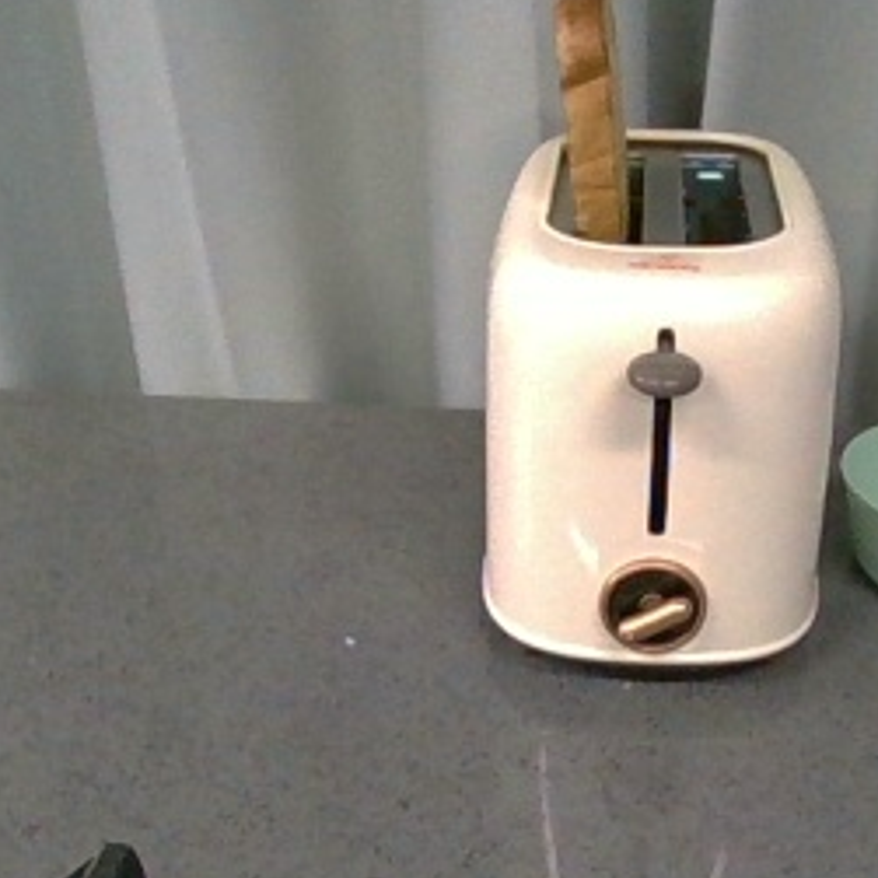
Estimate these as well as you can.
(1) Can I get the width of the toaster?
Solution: 124 mm.
